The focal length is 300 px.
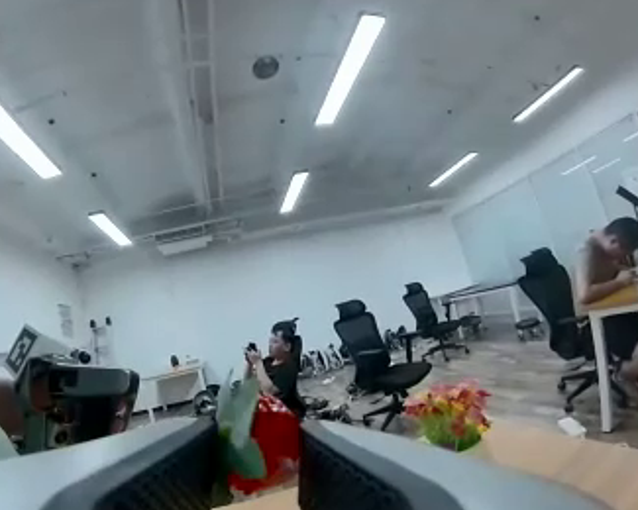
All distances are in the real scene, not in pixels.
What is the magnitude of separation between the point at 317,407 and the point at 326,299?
2573mm

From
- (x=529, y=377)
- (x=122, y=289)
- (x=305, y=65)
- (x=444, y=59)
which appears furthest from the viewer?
(x=122, y=289)

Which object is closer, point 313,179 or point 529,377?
point 529,377

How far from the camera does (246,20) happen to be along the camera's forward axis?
2.146m

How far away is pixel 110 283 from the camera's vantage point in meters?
4.599

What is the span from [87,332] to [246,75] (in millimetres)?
4940

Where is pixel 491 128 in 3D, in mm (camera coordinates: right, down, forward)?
(3255, -2353, 5179)

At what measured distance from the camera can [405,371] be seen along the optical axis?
2346 millimetres

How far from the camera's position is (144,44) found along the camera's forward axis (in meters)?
1.875

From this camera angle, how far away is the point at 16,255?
2.730 meters

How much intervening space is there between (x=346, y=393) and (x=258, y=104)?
11.845 ft

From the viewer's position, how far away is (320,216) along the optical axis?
18.244 feet

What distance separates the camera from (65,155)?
2459mm

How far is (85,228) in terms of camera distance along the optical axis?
3.818m

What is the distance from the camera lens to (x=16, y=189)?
233.2 cm

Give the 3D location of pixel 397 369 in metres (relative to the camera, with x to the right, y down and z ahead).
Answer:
(0.689, 0.959, 2.429)

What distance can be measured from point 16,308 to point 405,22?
221.76 inches

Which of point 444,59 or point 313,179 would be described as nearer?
point 444,59

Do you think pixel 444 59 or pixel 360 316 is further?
pixel 444 59

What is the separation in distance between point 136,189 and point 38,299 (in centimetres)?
220.1

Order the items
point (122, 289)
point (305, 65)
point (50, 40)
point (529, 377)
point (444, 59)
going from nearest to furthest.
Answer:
point (50, 40), point (529, 377), point (305, 65), point (444, 59), point (122, 289)

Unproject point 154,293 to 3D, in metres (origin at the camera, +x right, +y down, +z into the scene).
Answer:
(-2.955, 0.667, 4.769)

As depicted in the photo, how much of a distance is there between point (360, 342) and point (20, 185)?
13.406 feet
